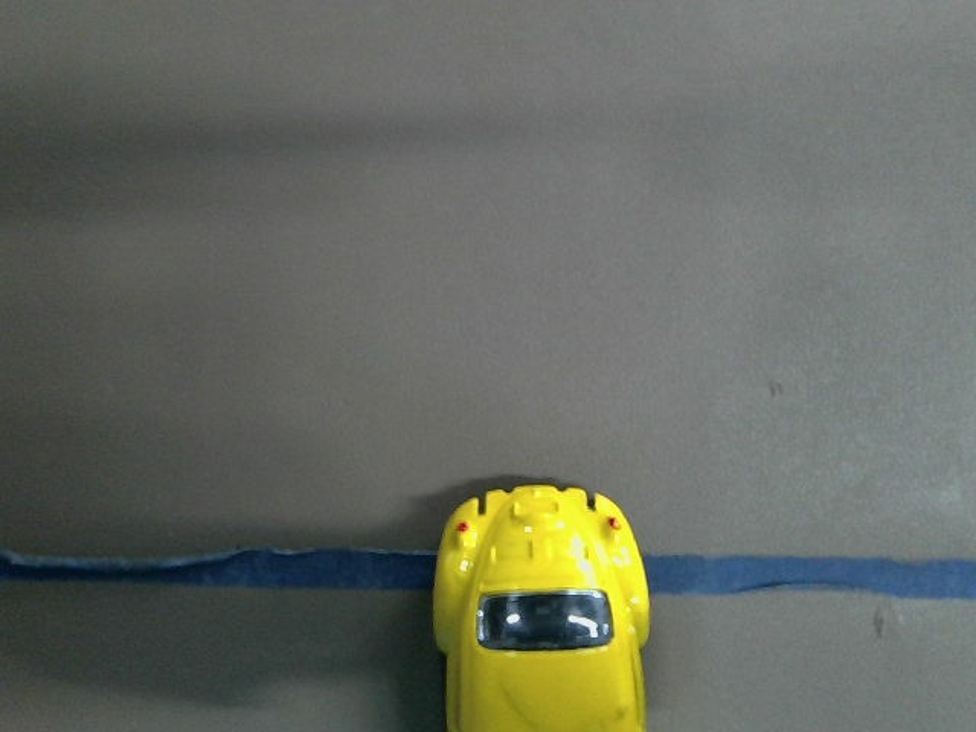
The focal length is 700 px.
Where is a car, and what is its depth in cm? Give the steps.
Location: (540, 580)
Opposite edges: (433, 608), (650, 608)
Span in pixels = 650 - 433 = 217 px
Physical span: about 4.5 cm
Distance = focal length * physical span / span in pixels = 700 * 4.5 / 217 = 14.5 cm
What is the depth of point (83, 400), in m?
0.170
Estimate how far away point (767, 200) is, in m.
0.165
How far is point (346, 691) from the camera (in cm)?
17.2
